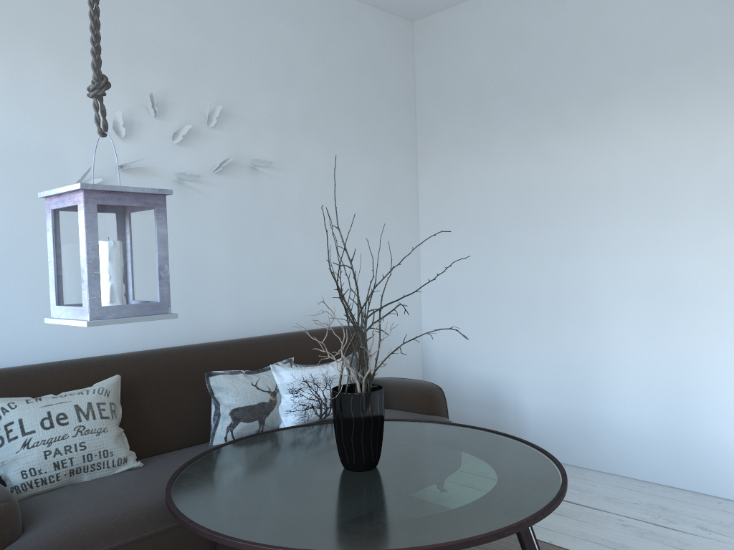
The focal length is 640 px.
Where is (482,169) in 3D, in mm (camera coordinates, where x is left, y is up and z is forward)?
(-720, 731, 3955)

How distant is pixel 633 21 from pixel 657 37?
0.16m

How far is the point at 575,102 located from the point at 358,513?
2675mm

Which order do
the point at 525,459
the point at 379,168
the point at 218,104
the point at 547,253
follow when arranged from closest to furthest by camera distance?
the point at 525,459 → the point at 218,104 → the point at 547,253 → the point at 379,168

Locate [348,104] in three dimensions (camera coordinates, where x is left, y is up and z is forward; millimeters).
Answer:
(116, 1111, 3865)

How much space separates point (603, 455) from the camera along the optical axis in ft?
11.5

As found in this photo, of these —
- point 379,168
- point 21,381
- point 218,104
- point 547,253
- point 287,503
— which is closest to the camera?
point 287,503

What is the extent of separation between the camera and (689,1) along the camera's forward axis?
3.07 meters

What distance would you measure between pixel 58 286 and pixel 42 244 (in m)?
1.27

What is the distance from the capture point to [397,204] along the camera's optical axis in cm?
419

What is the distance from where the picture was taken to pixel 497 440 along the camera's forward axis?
7.95 ft

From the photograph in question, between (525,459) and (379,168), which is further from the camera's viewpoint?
(379,168)

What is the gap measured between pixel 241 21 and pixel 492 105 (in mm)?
1558

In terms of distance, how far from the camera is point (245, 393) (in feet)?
9.04

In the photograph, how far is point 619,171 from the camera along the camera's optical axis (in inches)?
132

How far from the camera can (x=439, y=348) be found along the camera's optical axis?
14.0ft

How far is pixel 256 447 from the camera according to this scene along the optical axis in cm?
242

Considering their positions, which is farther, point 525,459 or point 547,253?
point 547,253

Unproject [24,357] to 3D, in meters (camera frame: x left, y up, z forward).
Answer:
(1.40, -0.29, 2.59)

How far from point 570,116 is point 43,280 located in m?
2.79

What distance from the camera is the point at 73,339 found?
2725 mm

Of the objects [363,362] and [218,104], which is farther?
[218,104]

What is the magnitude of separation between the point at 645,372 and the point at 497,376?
910 mm
